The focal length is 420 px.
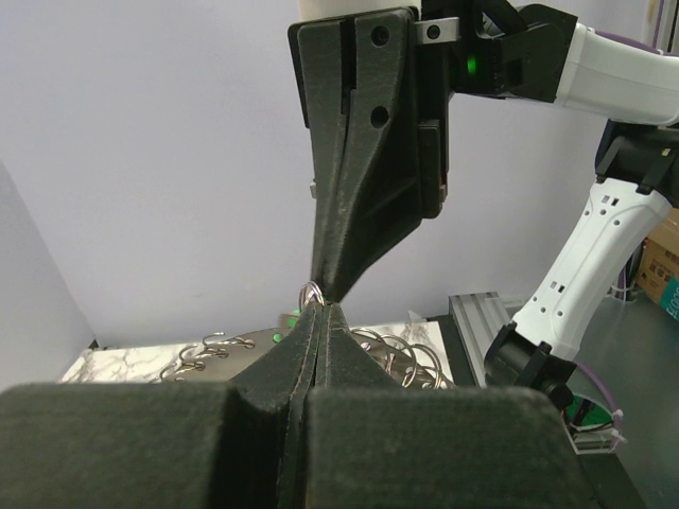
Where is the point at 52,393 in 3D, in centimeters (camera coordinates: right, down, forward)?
(-2.4, 1.1, 3.3)

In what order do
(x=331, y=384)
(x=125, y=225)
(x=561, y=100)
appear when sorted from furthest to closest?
(x=125, y=225), (x=561, y=100), (x=331, y=384)

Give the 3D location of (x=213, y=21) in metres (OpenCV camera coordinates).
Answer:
(-0.184, -0.340, 0.589)

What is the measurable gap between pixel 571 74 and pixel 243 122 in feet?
1.61

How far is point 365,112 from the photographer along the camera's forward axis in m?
0.18

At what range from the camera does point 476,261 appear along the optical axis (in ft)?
2.52

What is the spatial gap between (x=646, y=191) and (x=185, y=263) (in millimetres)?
716

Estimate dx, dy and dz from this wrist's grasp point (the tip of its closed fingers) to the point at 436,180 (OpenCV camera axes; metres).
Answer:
(0.054, -0.059, 0.062)

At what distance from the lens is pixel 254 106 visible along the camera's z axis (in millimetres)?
646

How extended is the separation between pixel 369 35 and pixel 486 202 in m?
0.59

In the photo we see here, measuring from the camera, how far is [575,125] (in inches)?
25.32

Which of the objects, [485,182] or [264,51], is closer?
[264,51]

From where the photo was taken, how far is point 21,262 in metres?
0.72

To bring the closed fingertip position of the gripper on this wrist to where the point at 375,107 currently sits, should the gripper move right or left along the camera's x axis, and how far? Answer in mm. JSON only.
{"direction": "right", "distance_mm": 20}

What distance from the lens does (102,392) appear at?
0.03 metres

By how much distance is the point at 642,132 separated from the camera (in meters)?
0.41

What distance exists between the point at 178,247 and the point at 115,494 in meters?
0.80

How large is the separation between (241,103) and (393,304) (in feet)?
1.49

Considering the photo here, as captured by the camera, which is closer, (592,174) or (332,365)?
(332,365)

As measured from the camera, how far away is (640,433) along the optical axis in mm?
506

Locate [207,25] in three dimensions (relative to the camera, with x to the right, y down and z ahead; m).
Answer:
(-0.194, -0.336, 0.592)

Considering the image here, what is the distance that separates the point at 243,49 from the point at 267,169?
18.2 centimetres

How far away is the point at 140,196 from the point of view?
2.384 ft

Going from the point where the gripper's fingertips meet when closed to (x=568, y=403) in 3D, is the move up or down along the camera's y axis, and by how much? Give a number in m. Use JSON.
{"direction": "down", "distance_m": 0.142}

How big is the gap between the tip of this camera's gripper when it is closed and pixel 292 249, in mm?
626

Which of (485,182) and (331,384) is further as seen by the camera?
(485,182)

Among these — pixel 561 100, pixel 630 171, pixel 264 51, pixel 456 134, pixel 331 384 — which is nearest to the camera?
pixel 331 384
